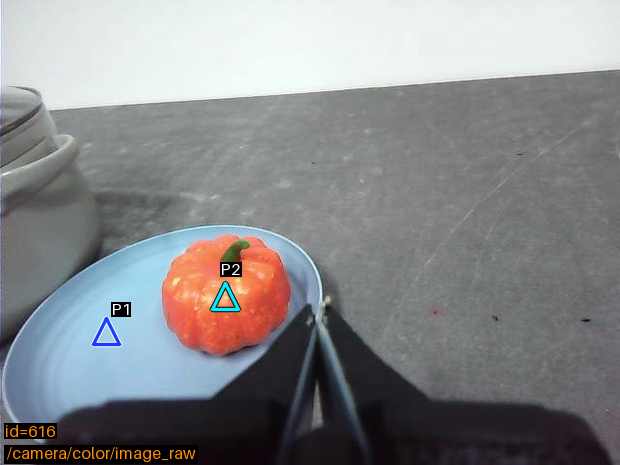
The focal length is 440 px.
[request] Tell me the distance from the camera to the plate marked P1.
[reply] about 31.5cm
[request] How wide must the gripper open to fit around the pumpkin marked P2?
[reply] about 7.8cm
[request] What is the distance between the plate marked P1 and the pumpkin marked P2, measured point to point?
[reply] about 11.8cm
